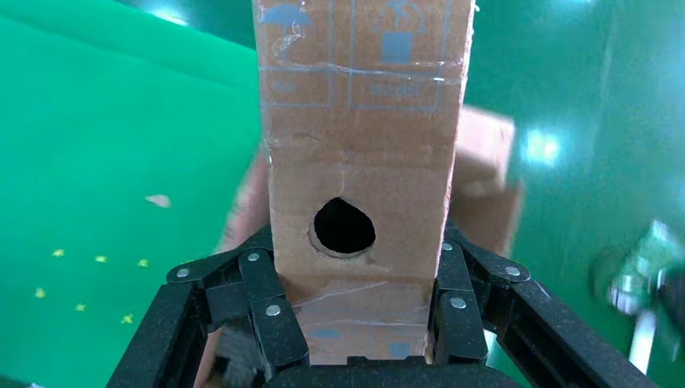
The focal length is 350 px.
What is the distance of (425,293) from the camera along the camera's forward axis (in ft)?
0.344

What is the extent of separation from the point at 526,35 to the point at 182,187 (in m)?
0.551

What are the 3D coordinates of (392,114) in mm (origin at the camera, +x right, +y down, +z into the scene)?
(12, -21, 87)

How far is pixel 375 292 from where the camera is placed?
106 mm

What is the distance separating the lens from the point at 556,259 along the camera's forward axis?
53.2cm

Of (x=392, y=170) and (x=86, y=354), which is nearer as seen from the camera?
(x=392, y=170)

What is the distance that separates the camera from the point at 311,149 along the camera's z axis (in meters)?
0.090

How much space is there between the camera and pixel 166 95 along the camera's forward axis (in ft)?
1.601

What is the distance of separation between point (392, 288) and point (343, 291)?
1.5 cm

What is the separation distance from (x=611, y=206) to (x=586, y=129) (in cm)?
12.4

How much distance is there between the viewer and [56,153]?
0.480m

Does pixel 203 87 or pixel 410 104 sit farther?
pixel 203 87

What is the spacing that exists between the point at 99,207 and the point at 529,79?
0.647 m

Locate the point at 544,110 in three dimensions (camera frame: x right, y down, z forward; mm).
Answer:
(302, -132, 528)

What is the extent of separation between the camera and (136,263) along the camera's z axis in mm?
488

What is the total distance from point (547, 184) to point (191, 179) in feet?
1.713

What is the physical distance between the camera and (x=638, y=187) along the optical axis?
539 millimetres

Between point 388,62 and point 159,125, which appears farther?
point 159,125

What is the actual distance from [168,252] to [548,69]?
0.617 m

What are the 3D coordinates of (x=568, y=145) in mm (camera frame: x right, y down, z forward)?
(339, -80, 531)

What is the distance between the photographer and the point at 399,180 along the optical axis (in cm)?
9.3
